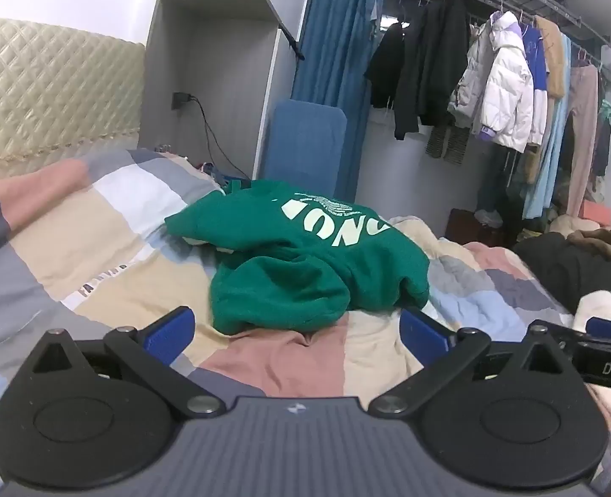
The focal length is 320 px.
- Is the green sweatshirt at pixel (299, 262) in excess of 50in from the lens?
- No
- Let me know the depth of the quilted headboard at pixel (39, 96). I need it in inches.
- Maybe 23.0in.
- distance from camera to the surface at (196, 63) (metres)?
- It's about 1.503m away.
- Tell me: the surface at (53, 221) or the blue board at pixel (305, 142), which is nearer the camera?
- Should be the surface at (53, 221).
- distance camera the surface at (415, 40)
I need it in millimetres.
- Depth: 1316mm.
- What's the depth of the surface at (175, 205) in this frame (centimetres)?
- Depth: 73.8cm.
